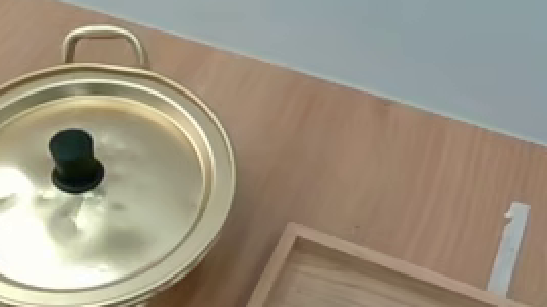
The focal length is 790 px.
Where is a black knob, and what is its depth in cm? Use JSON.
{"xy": [78, 169], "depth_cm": 40.8}
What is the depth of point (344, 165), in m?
0.535
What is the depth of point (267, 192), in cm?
52.1
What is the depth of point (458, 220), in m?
0.511
